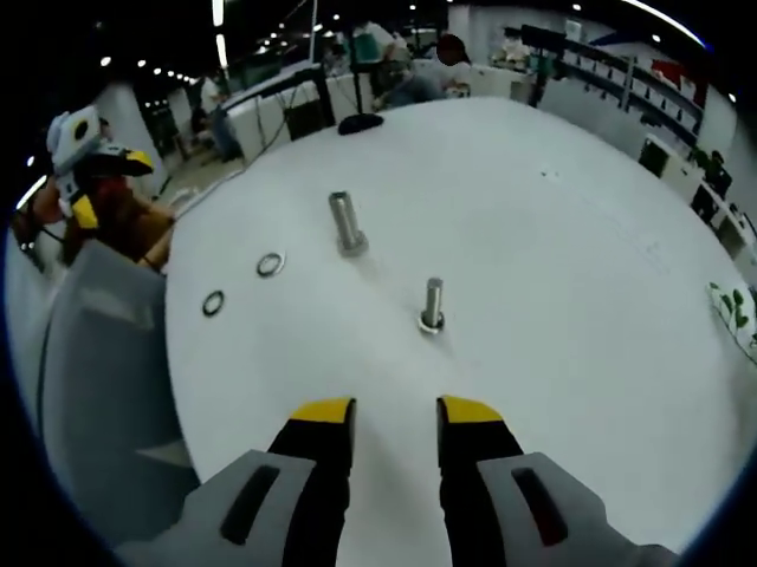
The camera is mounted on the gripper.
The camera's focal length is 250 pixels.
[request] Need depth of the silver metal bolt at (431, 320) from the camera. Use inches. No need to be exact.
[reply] 7
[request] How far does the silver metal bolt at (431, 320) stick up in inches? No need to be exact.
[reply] 2
